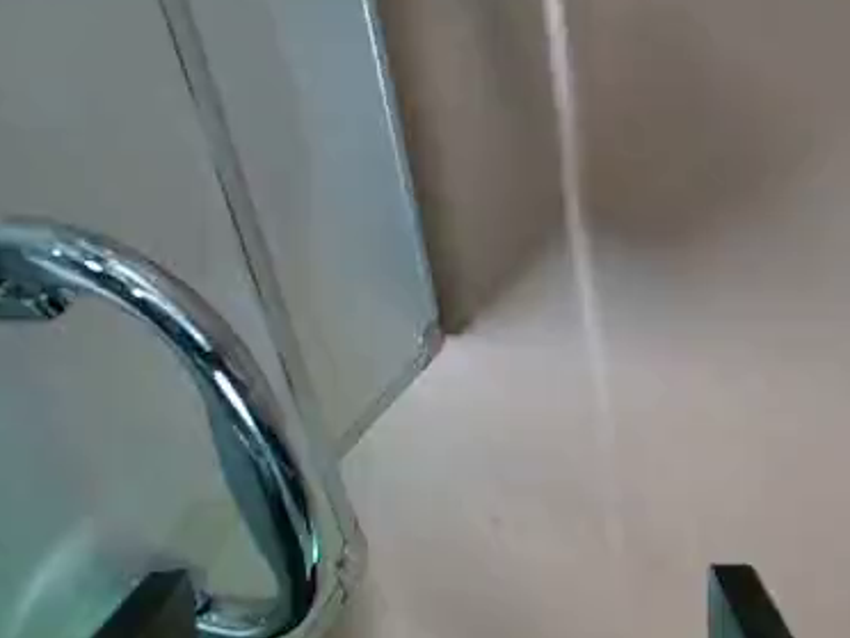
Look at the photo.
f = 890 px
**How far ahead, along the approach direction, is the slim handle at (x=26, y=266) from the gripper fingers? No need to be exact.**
Approx. 5cm.

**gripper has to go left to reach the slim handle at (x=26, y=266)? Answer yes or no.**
Yes

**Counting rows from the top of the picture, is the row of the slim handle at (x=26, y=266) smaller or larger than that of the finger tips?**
Smaller.

